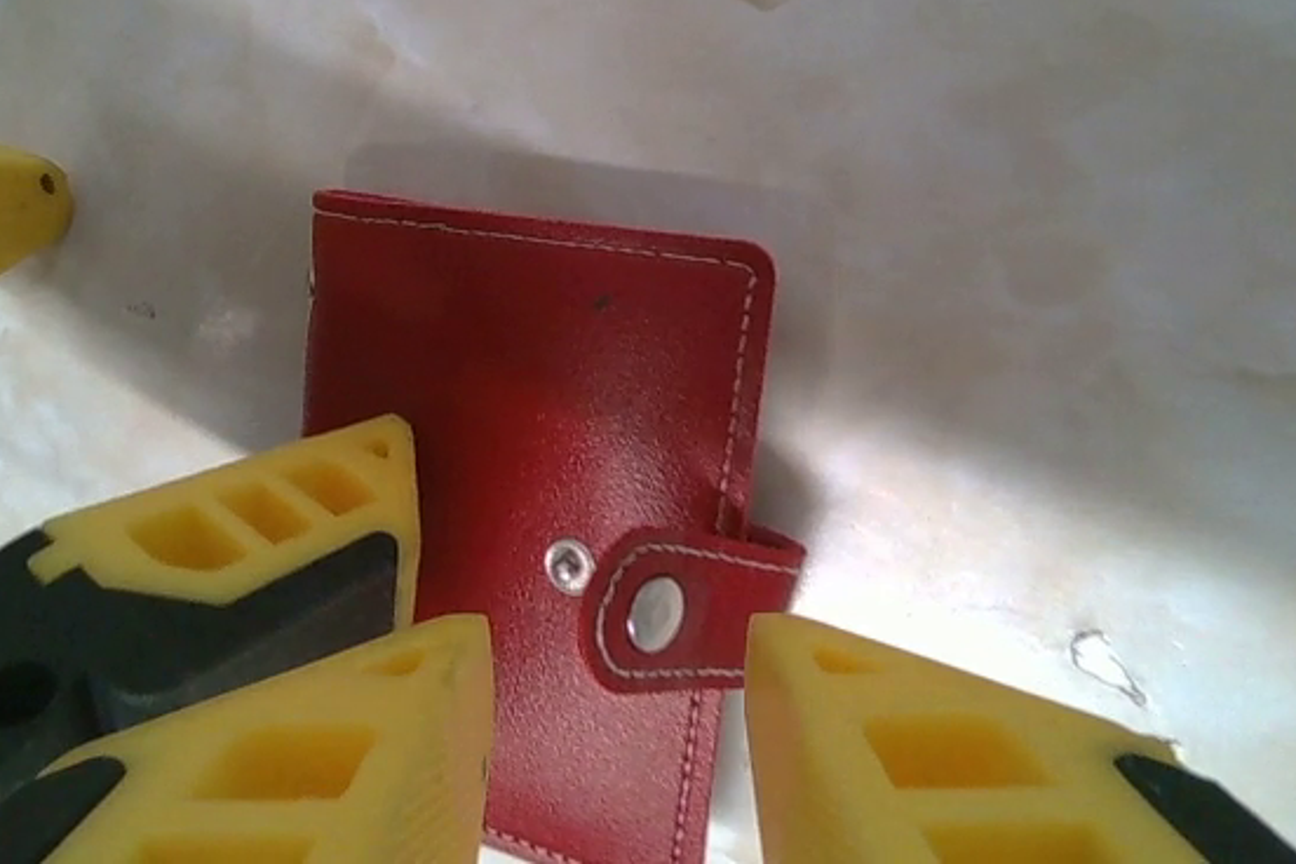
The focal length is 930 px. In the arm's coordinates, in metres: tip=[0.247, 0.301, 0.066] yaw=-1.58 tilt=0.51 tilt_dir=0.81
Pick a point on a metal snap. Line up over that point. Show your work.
Metal snap: at (656, 611)
Spot straight below the gripper: (727, 527)
Offset right in the image ~ -0.008 m
Offset up in the image ~ -0.011 m
Image right, in the arm's axes = (cos(yaw), sin(yaw)) = (cos(-1.58), sin(-1.58)) = (-0.009, -1.000)
Image up, in the arm's axes = (-sin(yaw), cos(yaw)) = (1.000, -0.009)
Move = offset right * image right + offset up * image up = -0.008 * (-0.009, -1.000) + (-0.011) * (1.000, -0.009) = (-0.011, 0.008) m
New position = tip + move = (0.247, 0.301) + (-0.011, 0.008) = (0.236, 0.309) m
Distance to move = sqrt((-0.011)**2 + 0.008**2) = 0.014 m
Lined up to begin with (within 0.02 m)? 0.014 < 0.02, so yes
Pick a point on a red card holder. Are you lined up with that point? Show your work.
Red card holder: at (574, 369)
Spot straight below the gripper: (727, 527)
Offset right in the image ~ -0.023 m
Offset up in the image ~ 0.022 m
Image right, in the arm's axes = (cos(yaw), sin(yaw)) = (cos(-1.58), sin(-1.58)) = (-0.009, -1.000)
Image up, in the arm's axes = (-sin(yaw), cos(yaw)) = (1.000, -0.009)
Move = offset right * image right + offset up * image up = -0.023 * (-0.009, -1.000) + 0.022 * (1.000, -0.009) = (0.022, 0.023) m
New position = tip + move = (0.247, 0.301) + (0.022, 0.023) = (0.269, 0.324) m
Distance to move = sqrt(0.022**2 + 0.023**2) = 0.032 m
Lined up (within 0.02 m)? 0.032 >= 0.02, so no
